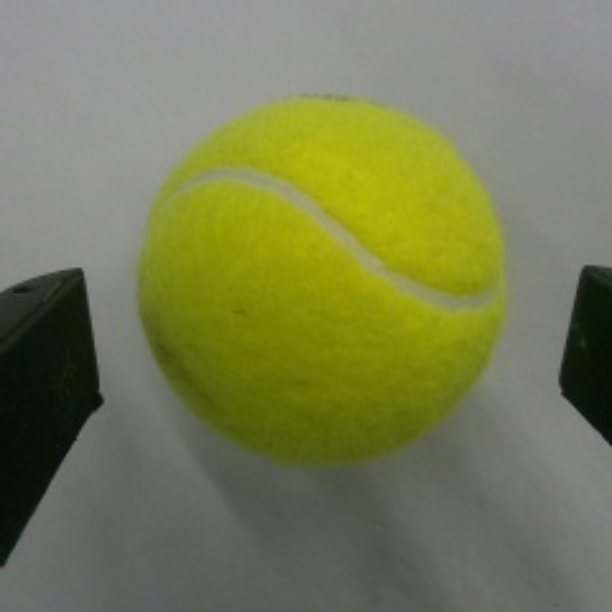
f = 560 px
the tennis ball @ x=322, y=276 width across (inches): 2.3
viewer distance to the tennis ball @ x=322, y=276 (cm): 7.5
